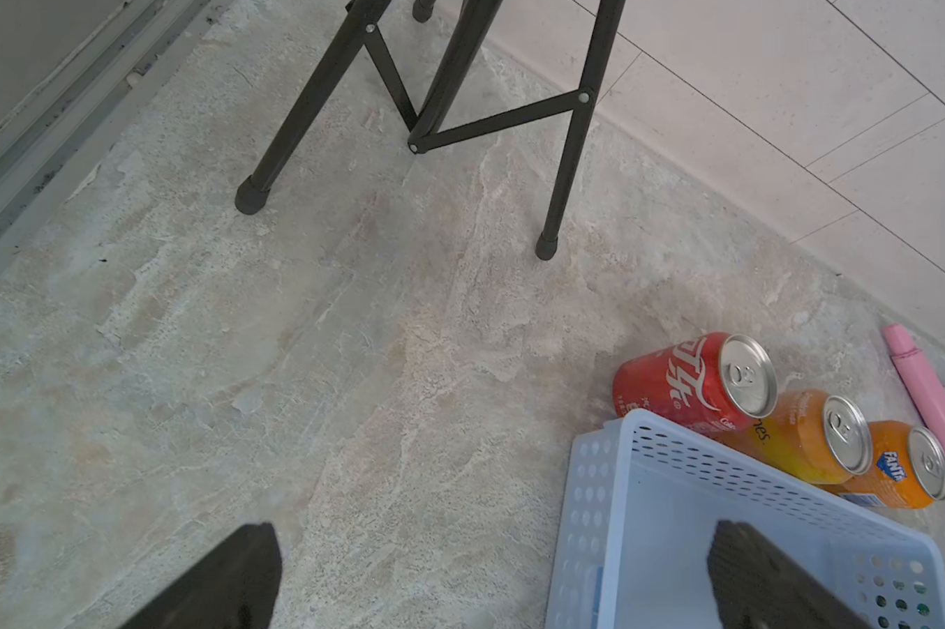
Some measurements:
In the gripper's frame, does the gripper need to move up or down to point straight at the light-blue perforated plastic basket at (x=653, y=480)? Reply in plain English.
In the gripper's frame, the vertical direction toward the light-blue perforated plastic basket at (x=653, y=480) is down.
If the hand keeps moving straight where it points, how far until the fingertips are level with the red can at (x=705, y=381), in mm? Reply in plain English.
The forward offset of the red can at (x=705, y=381) from the gripper's fingertips along the gripper's axis is 185 mm.
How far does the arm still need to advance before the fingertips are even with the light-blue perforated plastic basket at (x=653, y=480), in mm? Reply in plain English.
Along the gripper's pointing direction, the light-blue perforated plastic basket at (x=653, y=480) lies ahead of the fingertips by 210 mm.
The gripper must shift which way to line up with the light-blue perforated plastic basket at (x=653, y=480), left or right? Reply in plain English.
The light-blue perforated plastic basket at (x=653, y=480) is positioned to the gripper's right.
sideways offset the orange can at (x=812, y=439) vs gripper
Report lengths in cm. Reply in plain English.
The lateral move that lines the hand up with the orange can at (x=812, y=439) is 22.4 cm to the right.
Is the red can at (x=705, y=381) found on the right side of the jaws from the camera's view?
Yes.
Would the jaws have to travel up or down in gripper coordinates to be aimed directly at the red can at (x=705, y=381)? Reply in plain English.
For pointing at the red can at (x=705, y=381), the required vertical shift in the gripper's own frame is down.
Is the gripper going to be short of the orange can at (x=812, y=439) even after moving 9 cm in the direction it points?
Yes.
